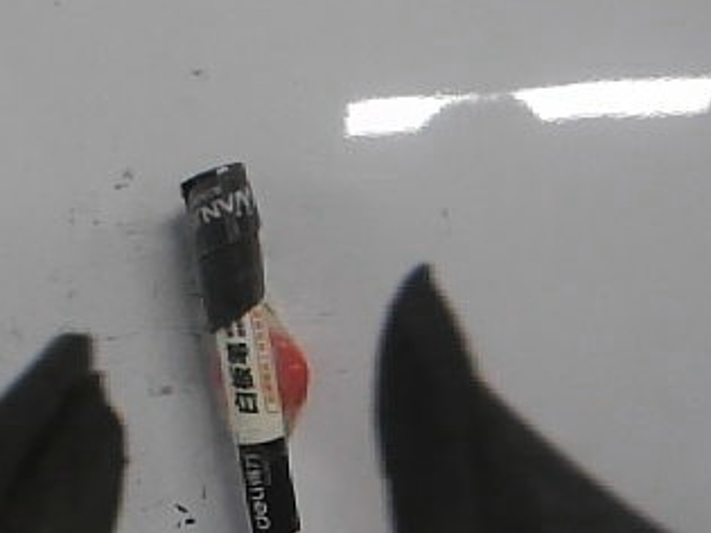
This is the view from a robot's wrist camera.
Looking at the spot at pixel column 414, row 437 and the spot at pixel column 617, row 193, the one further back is the spot at pixel column 617, row 193.
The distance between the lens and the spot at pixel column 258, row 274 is 32.4 cm.
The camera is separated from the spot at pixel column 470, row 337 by 35.6 cm.
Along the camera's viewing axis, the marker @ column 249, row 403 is 32.6 cm out.
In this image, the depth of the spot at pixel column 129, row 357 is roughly 35.0 cm.
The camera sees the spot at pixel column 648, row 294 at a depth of 35.5 cm.
